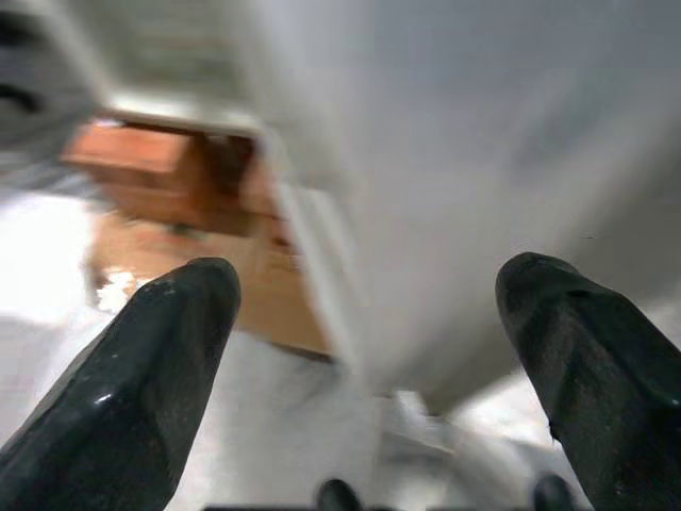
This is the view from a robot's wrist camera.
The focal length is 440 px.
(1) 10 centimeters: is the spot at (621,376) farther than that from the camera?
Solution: nope
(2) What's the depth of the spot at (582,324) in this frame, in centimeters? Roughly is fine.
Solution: 7 centimeters
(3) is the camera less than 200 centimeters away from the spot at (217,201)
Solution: yep
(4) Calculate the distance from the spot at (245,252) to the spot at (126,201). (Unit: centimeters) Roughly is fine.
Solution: 26 centimeters
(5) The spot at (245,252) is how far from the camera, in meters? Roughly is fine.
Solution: 0.88 meters
